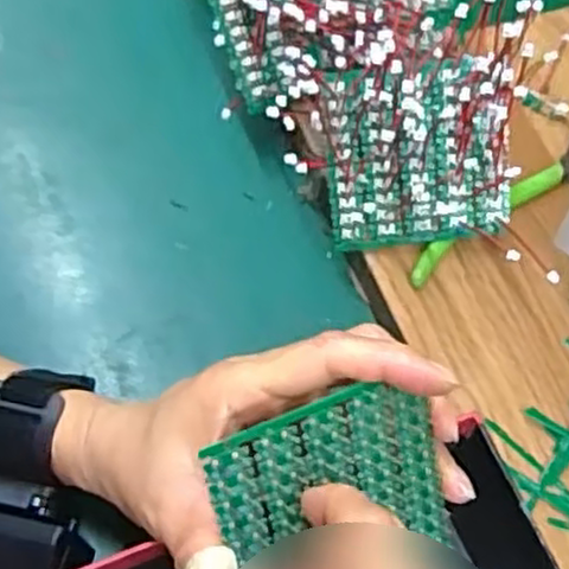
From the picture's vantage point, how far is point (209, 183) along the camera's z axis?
1.589 ft

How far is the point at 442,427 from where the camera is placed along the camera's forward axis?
0.30m

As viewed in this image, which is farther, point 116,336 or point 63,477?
point 116,336

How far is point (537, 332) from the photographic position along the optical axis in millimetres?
420

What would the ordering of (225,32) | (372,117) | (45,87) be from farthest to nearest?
(45,87), (225,32), (372,117)

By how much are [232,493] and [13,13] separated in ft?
1.25

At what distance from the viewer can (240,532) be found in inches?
10.36

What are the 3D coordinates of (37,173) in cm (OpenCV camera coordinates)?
(-13.2, -5.6, 48.3)

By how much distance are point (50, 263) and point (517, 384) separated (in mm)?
248

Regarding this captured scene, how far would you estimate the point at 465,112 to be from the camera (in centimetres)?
41.1

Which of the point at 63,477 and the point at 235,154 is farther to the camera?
the point at 235,154

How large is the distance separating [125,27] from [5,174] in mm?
121

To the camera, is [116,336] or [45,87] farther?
[45,87]

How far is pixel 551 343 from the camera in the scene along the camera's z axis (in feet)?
1.37

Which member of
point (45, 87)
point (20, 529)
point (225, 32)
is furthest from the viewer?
point (45, 87)

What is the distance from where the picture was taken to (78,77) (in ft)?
1.70

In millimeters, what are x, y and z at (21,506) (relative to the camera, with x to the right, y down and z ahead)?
(-108, 92, 345)

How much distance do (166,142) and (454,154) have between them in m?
0.17

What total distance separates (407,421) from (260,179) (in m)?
0.23

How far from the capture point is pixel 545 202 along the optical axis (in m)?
0.46

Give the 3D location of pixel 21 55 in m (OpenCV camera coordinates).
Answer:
(-0.149, -0.126, 0.524)

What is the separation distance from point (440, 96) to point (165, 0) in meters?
0.21

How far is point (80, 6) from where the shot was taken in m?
0.54
